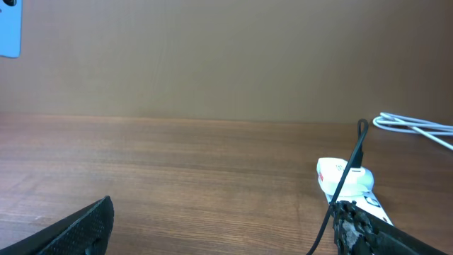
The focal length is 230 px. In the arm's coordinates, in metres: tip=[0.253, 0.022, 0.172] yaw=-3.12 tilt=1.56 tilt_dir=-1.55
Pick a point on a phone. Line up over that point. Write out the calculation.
Phone: pixel (13, 13)
Where the gripper would land: below the image
Error right in the image ≈ -0.212 m
Error up in the image ≈ 0.183 m
Image right, in the arm's axes = (cos(yaw), sin(yaw)) = (cos(-3.12), sin(-3.12)) = (-1.000, -0.022)
Image up, in the arm's axes = (-sin(yaw), cos(yaw)) = (0.022, -1.000)
Move = error right × image right + error up × image up = -0.212 × (-1.000, -0.022) + 0.183 × (0.022, -1.000) = (0.216, -0.178) m
New position = tip + move = (0.253, 0.022) + (0.216, -0.178) = (0.469, -0.156) m
Distance to move = √(0.216² + (-0.178)²) = 0.280 m
Lined up before moving (within 0.02 m)? 0.280 ≥ 0.02, so no
